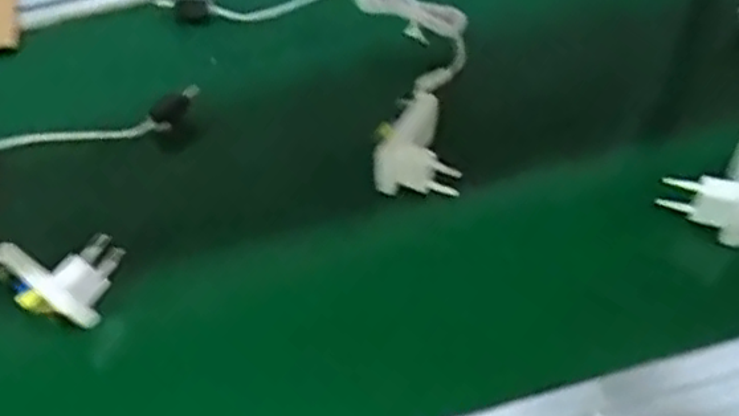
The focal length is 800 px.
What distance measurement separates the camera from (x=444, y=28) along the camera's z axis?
22.93 inches

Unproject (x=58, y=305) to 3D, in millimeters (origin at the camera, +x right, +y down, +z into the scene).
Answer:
(-167, 52, 419)

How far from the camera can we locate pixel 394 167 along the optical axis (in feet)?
1.646

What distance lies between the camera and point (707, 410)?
0.413 m

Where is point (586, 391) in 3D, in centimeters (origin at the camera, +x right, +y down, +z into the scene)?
(10.9, 9.3, 41.1)

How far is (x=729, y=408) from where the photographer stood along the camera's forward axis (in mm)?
413

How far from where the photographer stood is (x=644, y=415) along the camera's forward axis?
0.412 m

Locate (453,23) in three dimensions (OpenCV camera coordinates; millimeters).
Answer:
(58, -129, 579)

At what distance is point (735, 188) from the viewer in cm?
45.7

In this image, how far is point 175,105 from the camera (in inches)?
21.59

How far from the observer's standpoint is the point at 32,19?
625 mm

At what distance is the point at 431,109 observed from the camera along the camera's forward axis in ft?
1.663
